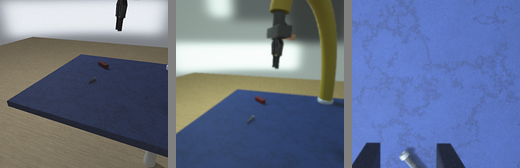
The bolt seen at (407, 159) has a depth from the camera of 370 millimetres.
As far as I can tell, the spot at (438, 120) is 378 millimetres from the camera.
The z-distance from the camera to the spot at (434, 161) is 386 millimetres.
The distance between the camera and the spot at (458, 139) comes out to 385 millimetres.
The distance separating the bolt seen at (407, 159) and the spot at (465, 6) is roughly 241 millimetres.
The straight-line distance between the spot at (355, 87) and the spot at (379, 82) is 37 millimetres.
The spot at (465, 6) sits 359 millimetres from the camera.
